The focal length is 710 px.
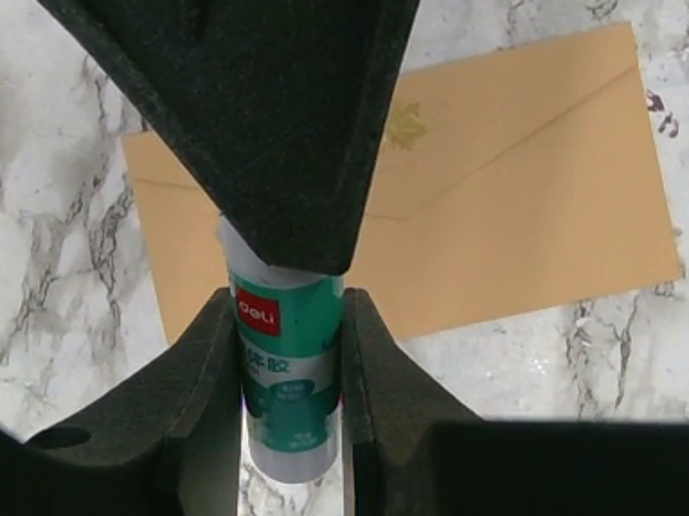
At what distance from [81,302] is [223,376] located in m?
0.22

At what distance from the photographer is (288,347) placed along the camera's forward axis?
0.397ft

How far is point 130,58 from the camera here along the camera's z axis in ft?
0.26

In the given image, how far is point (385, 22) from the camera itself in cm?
7.6

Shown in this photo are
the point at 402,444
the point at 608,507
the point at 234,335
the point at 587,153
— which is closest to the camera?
the point at 608,507

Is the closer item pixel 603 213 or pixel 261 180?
pixel 261 180

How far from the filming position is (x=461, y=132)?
296mm

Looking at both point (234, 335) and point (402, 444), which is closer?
point (402, 444)

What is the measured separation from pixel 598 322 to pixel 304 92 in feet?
0.83

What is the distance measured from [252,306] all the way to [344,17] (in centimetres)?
5.5

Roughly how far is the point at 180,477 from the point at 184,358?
0.03 meters

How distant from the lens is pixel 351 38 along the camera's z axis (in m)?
0.08

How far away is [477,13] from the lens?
29.3 centimetres

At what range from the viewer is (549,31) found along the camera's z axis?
294 mm

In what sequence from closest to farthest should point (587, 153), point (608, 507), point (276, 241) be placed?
point (608, 507) → point (276, 241) → point (587, 153)

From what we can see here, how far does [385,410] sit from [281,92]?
4.0cm

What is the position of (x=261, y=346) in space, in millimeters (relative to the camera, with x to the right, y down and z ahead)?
(-14, 15, 122)

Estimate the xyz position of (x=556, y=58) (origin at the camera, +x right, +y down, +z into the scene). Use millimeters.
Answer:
(89, -84, 293)

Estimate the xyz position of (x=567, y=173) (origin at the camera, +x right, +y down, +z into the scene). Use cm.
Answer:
(9.4, -3.6, 29.7)

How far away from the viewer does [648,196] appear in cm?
29.8

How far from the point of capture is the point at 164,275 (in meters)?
0.30

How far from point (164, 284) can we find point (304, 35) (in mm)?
242

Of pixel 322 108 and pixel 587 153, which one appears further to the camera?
pixel 587 153
